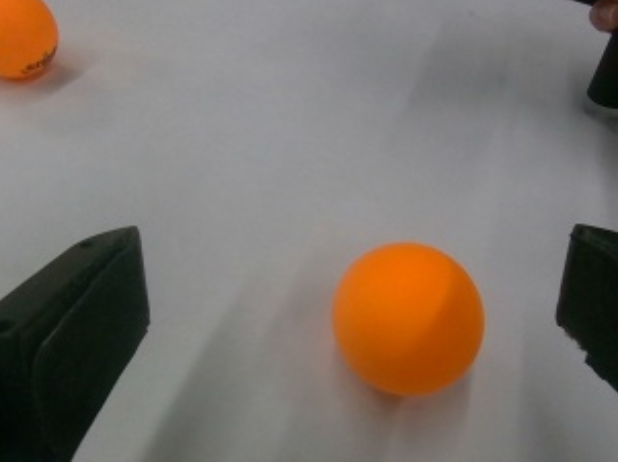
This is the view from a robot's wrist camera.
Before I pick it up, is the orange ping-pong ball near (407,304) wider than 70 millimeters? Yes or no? No.
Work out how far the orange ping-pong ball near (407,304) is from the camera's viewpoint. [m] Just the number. 0.108
